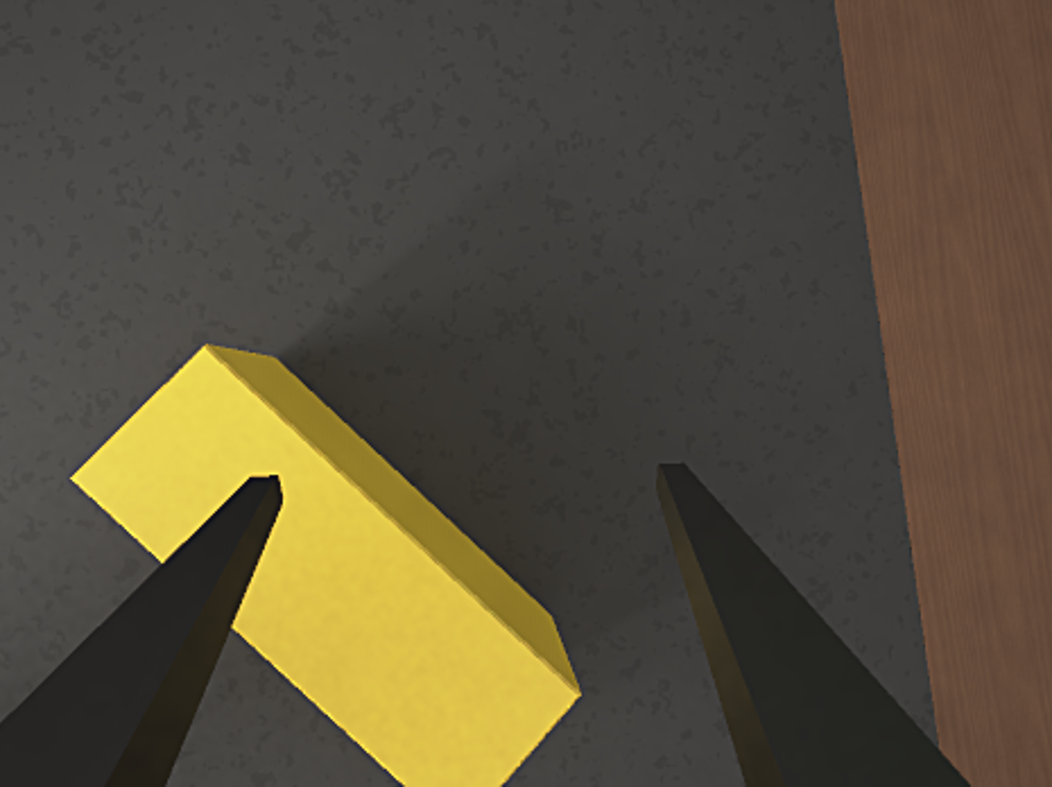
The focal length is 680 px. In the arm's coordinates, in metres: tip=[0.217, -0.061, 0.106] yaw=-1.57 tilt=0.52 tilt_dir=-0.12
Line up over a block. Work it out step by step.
Block: at (345, 573)
Where the gripper would land: (467, 439)
Offset right in the image ≈ -0.037 m
Offset up in the image ≈ -0.034 m
Image right, in the arm's axes = (cos(yaw), sin(yaw)) = (cos(-1.57), sin(-1.57)) = (0.001, -1.000)
Image up, in the arm's axes = (-sin(yaw), cos(yaw)) = (1.000, 0.001)
Move = offset right × image right + offset up × image up = -0.037 × (0.001, -1.000) + (-0.034) × (1.000, 0.001) = (-0.034, 0.037) m
New position = tip + move = (0.217, -0.061) + (-0.034, 0.037) = (0.183, -0.024) m
Length of the move = √((-0.034)² + 0.037²) = 0.050 m
Lined up already (within 0.02 m)? 0.050 ≥ 0.02, so no
